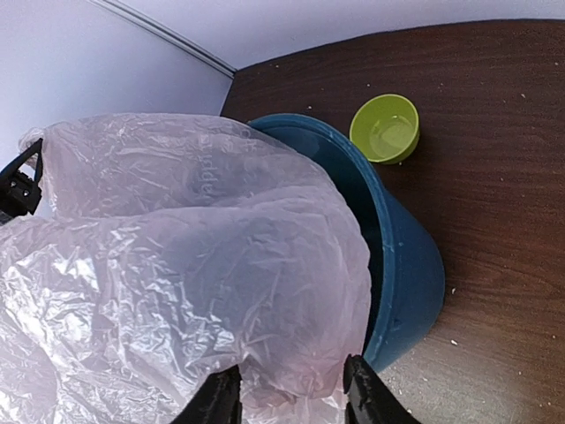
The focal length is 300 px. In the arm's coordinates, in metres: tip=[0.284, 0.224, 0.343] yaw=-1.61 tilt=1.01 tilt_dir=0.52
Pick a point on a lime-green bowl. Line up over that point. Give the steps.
Lime-green bowl: at (386, 129)
Spot straight below the gripper: (457, 323)
Gap right in the image ≈ -0.054 m
Gap up in the image ≈ 0.306 m
Image right, in the arm's axes = (cos(yaw), sin(yaw)) = (cos(-1.61), sin(-1.61)) = (-0.039, -0.999)
Image up, in the arm's axes = (-sin(yaw), cos(yaw)) = (0.999, -0.039)
Move = gap right × image right + gap up × image up = -0.054 × (-0.039, -0.999) + 0.306 × (0.999, -0.039) = (0.308, 0.042) m
Target = tip + move = (0.284, 0.224) + (0.308, 0.042) = (0.592, 0.266) m
Distance to move = √(0.308² + 0.042²) = 0.311 m
Lined up already (within 0.02 m)? 0.311 ≥ 0.02, so no
